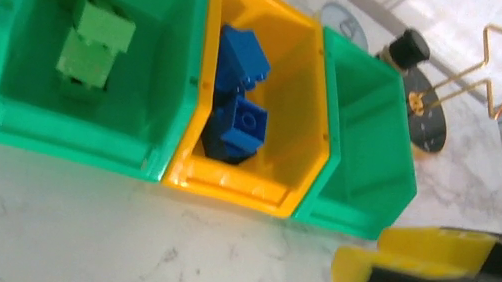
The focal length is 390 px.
the yellow-orange bin at (248, 183) overall length (m): 0.183
real distance the yellow-orange bin at (248, 183) to the small dark cylinder at (410, 47) (m): 0.247
lens-to-veined marble table at (119, 248) distance (m): 0.282
nearest to cam (the small dark cylinder at (410, 47)|the yellow-orange bin at (248, 183)): yellow-orange bin
